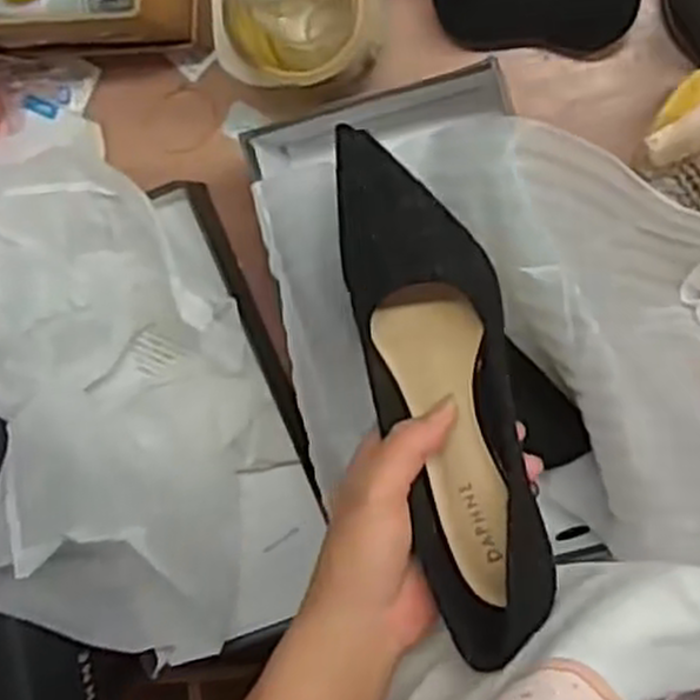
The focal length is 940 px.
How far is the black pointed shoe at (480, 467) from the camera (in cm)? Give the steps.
Edges: (366, 131), (491, 672)
Physical size parallel to the image plane ~ 26.0 cm
Apparent size = sqrt((491 - 366)**2 + (672 - 131)**2) = 555 px
Distance from the camera = focal length * physical size / apparent size = 940 * 26.0 / 555 = 44.0 cm
